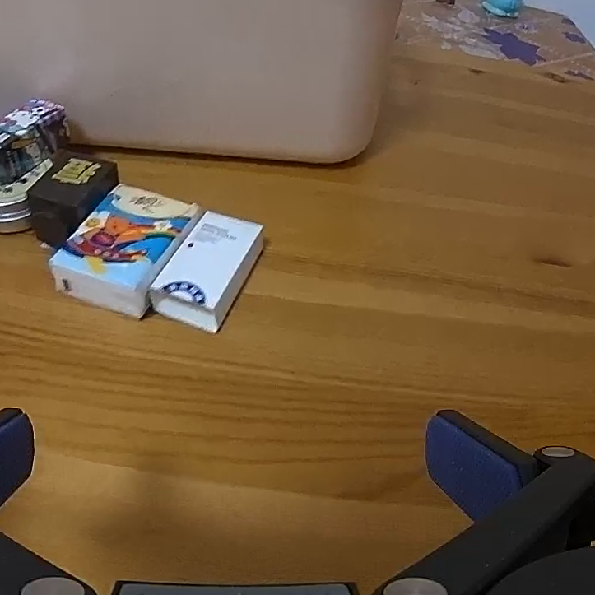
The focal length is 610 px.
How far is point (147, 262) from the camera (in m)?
0.28
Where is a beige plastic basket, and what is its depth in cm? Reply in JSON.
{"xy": [184, 27], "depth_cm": 29.8}
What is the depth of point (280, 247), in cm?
31.8
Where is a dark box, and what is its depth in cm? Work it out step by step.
Pixel: (75, 183)
Opposite edges: (32, 228), (95, 159)
Span in the image = √((95 - 32)² + (228 - 159)²) = 93 px
Physical span ≈ 4.9 cm
Depth = focal length · physical span / span in the image = 610 · 4.9 / 93 = 32.1 cm
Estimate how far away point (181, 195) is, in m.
0.35
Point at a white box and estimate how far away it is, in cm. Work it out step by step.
Pixel: (207, 269)
Opposite edges: (175, 250), (240, 286)
Span in the image = √((240 - 175)² + (286 - 250)²) = 74 px
Physical span ≈ 3.6 cm
Depth = focal length · physical span / span in the image = 610 · 3.6 / 74 = 29.7 cm
